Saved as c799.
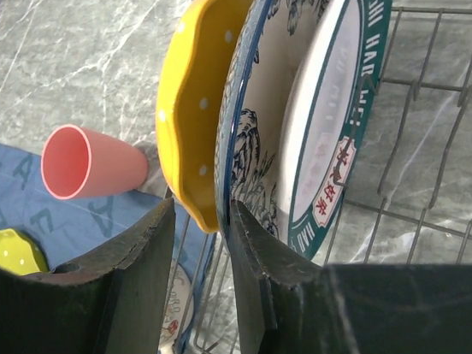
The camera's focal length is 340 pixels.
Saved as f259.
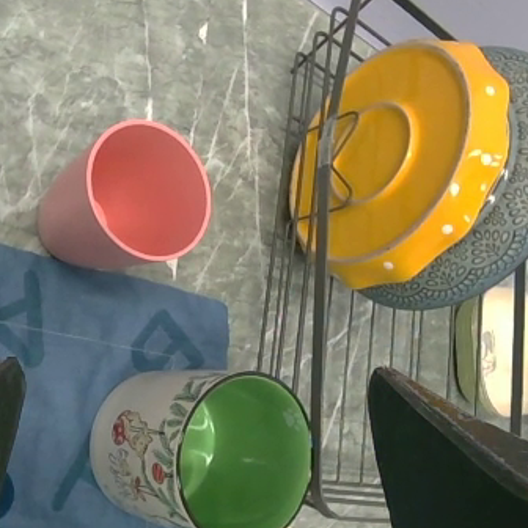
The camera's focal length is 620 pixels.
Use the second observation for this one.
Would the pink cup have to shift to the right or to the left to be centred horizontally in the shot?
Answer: Right.
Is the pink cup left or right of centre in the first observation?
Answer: Left.
